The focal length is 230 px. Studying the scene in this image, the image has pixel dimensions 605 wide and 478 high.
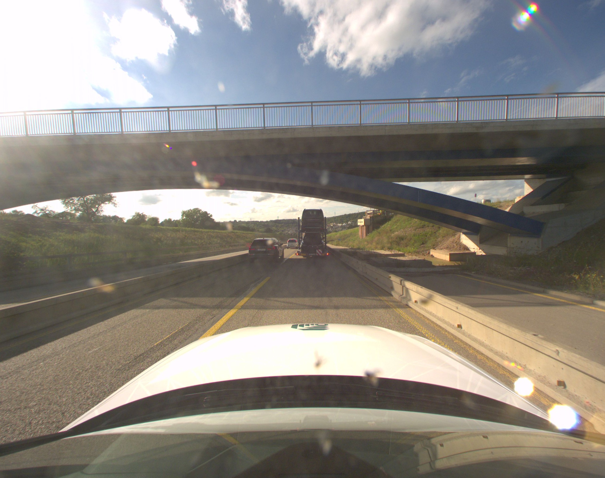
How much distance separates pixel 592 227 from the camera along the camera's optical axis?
43.3 feet

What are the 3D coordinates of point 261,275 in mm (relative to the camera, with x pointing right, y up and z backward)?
(-1898, -1565, -9551)

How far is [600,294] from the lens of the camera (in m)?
5.19

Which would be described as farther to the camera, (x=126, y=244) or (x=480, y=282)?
(x=126, y=244)

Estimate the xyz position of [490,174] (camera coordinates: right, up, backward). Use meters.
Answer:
(15.47, 5.25, -19.05)

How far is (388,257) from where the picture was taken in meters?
19.2

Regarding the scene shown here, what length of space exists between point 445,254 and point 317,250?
11644mm

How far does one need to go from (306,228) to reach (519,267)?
40.2ft

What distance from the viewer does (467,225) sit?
19.3 meters

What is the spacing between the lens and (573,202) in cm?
1597

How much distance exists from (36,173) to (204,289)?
16.8 metres

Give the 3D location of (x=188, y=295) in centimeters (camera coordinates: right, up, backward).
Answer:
(-327, -158, -624)

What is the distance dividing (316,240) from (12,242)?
1949 inches

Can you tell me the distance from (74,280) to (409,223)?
33478mm

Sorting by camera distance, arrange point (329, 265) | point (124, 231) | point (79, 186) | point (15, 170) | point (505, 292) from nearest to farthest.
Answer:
point (505, 292)
point (329, 265)
point (15, 170)
point (79, 186)
point (124, 231)

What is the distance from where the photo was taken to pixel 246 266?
12.7m

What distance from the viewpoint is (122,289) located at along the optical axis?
5.69 metres

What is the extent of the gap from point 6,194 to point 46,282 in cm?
1826

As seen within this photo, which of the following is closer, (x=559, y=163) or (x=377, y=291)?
(x=377, y=291)

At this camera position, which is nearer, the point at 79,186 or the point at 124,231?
the point at 79,186

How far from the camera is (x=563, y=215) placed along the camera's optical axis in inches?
557

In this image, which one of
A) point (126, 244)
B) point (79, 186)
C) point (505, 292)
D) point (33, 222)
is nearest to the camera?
point (505, 292)

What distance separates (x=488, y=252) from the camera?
18.5m
